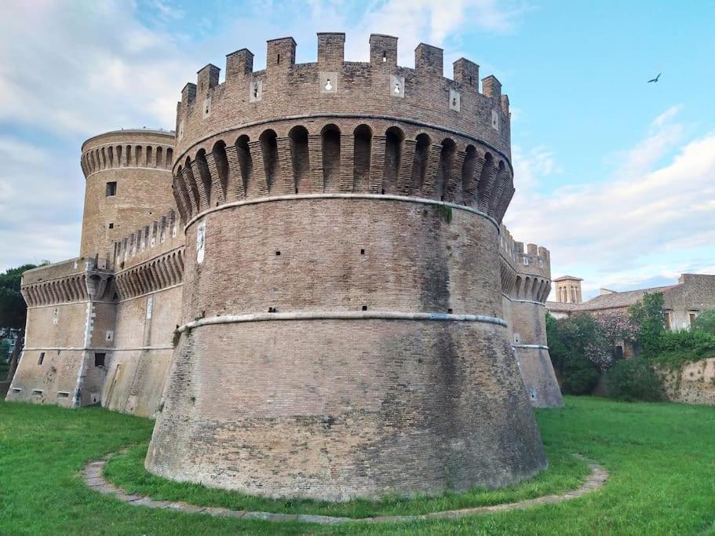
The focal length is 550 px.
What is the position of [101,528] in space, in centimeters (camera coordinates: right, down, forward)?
(-427, 435, 914)

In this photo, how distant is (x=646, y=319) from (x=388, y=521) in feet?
124

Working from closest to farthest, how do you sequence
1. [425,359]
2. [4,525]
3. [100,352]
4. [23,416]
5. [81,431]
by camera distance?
[4,525] → [425,359] → [81,431] → [23,416] → [100,352]

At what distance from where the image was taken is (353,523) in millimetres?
9234

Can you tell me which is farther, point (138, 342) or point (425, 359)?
point (138, 342)

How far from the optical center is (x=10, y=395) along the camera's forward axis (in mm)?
36844

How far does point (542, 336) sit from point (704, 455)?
18.5 meters

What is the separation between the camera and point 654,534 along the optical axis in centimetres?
868

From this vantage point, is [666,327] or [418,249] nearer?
[418,249]

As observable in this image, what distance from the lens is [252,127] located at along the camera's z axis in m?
12.9

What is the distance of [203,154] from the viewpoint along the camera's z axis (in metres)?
14.1

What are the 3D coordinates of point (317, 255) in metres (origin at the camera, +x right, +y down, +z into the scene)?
(-0.89, -0.28, 12.24)

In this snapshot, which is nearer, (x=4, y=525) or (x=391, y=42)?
(x=4, y=525)

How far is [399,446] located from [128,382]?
2205 cm

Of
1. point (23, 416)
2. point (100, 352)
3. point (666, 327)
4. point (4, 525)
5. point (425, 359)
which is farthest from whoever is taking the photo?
point (666, 327)

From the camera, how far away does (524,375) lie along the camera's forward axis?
3144cm

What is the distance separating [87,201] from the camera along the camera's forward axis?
37406 mm

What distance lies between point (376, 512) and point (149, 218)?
30257mm

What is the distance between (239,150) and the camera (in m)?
13.2

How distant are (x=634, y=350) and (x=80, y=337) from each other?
1578 inches

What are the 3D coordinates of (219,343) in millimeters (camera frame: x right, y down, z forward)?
(-3197, 1744, 12672)

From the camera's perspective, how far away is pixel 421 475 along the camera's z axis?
10891mm

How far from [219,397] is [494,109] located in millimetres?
10017
